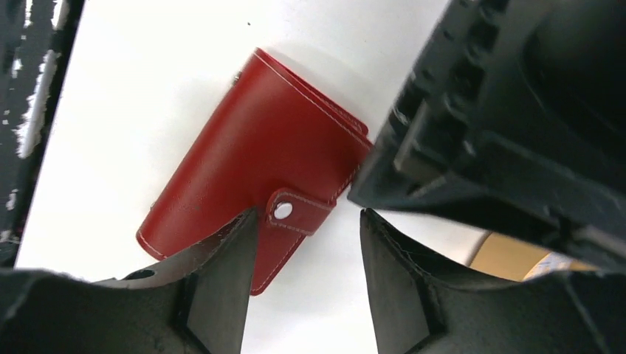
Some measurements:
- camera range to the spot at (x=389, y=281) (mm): 95
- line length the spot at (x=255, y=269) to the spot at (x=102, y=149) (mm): 91
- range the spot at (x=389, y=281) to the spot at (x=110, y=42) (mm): 136
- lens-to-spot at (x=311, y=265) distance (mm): 210
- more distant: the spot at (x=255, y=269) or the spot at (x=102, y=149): spot at (x=255, y=269)
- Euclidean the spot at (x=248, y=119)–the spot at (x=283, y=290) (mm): 126
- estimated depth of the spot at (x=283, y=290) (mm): 213
